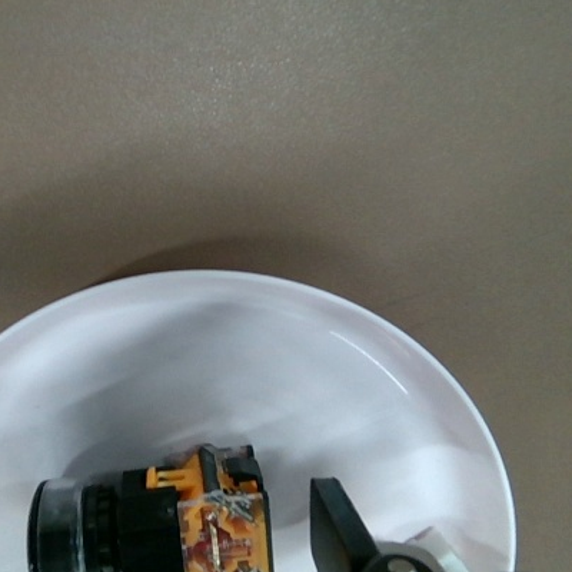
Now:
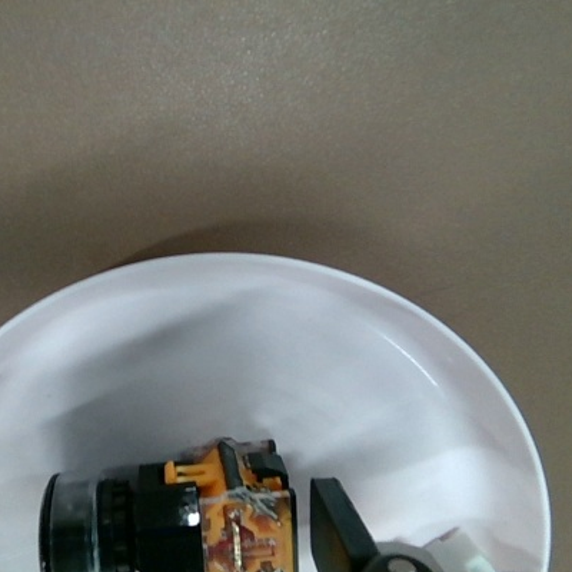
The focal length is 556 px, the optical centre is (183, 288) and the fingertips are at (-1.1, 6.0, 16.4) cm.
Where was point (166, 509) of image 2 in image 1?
[148, 512]
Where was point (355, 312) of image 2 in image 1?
[327, 324]
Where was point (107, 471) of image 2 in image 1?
[93, 477]
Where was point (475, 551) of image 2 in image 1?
[448, 549]
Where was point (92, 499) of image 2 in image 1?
[77, 504]
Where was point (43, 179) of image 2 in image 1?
[27, 202]
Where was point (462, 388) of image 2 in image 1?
[430, 395]
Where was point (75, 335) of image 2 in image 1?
[62, 347]
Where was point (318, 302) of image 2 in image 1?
[292, 315]
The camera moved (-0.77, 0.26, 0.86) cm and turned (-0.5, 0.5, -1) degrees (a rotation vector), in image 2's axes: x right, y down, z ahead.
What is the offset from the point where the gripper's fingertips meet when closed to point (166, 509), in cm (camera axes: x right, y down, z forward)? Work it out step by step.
Match in image 1: (148, 512)
Lens distortion: small
Without the rotation = (148, 512) rotated by (0.5, -0.5, 1) degrees = (139, 506)
Shift in x = 139 - 166 = -27 px
Pixels from centre = 139 - 183 = -44 px
Depth = (focal length * move right - pixels from centre * move ahead) / shift = (556 * (-0.77) - (-44) * 0.86) / (-27) = (-428.12 - (-37.84)) / (-27) = -390.28 / (-27) = 14.5 cm
Right of the camera = (x - centre x) * depth / focal length = (166 - 183) * 14.5 / 556 = -0.4 cm
Down from the camera = (y - centre y) * depth / focal length = (509 - 288) * 14.5 / 556 = 5.8 cm
From the fingertips = (right, down, depth) - fingertips = (-0.4, 5.8, 14.5) - (-1.1, 6.0, 16.4) = (0.7, -0.2, -1.9) cm
If I closed now, would that point be between the fingertips? yes
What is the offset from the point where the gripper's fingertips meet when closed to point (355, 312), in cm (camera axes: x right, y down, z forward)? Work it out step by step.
Match in image 1: (327, 324)
Lens distortion: small
Without the rotation = (327, 324) rotated by (0.5, -0.5, 1) degrees = (321, 322)
Shift in x = 321 - 355 = -34 px
Pixels from centre = 321 - 183 = 138 px
Depth = (focal length * move right - pixels from centre * move ahead) / shift = (556 * (-0.77) - 138 * 0.86) / (-34) = (-428.12 - 118.68) / (-34) = -546.8 / (-34) = 16.1 cm
Right of the camera = (x - centre x) * depth / focal length = (355 - 183) * 16.1 / 556 = 5.0 cm
Down from the camera = (y - centre y) * depth / focal length = (312 - 288) * 16.1 / 556 = 0.7 cm
From the fingertips = (right, down, depth) - fingertips = (5.0, 0.7, 16.1) - (-1.1, 6.0, 16.4) = (6.1, -5.3, -0.3) cm
If I closed now, would that point be between the fingertips? no
